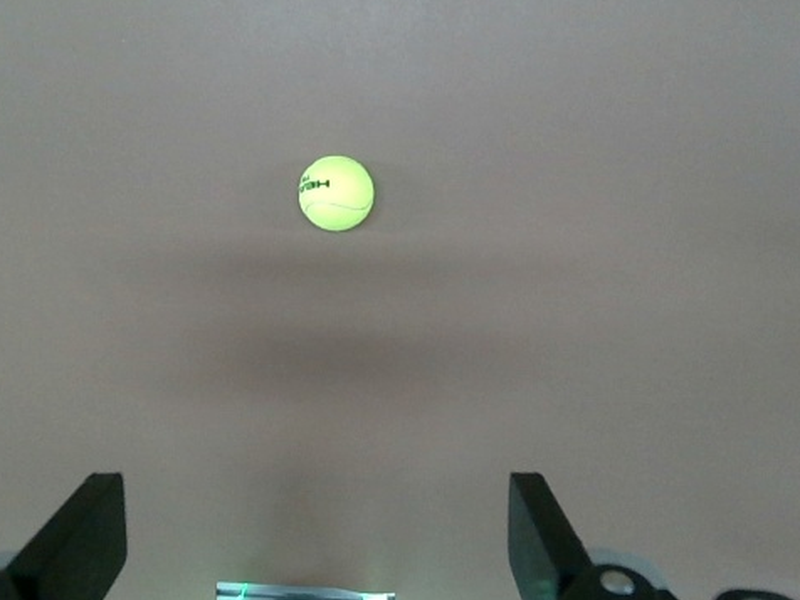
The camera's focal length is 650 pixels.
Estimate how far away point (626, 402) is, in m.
0.64
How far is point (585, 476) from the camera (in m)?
0.66
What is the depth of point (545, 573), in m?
0.12
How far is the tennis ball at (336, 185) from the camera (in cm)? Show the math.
Physical span ≈ 6.4 cm
Opposite edges: (336, 157), (336, 231)
Span in pixels = 231 − 157 = 74 px
Depth = focal length × physical span ÷ span in pixels = 650 × 6.4 ÷ 74 = 56.2 cm
